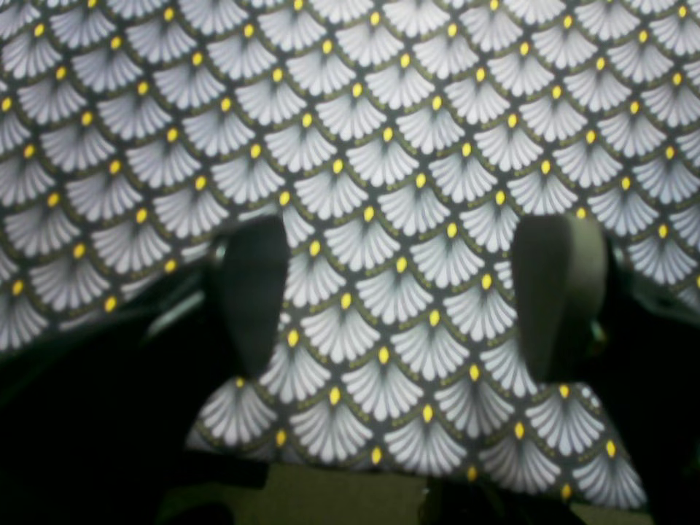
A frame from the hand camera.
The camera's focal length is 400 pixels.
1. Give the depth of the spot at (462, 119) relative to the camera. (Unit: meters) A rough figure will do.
About 0.19 meters.
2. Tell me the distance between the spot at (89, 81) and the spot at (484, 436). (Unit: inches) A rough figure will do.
About 10 inches.
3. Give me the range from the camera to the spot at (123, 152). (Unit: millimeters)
About 197 millimeters.
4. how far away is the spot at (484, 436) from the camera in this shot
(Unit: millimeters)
About 158 millimeters.
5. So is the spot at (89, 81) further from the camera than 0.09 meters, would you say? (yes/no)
Yes.
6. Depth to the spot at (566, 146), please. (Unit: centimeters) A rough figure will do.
About 18 centimeters.
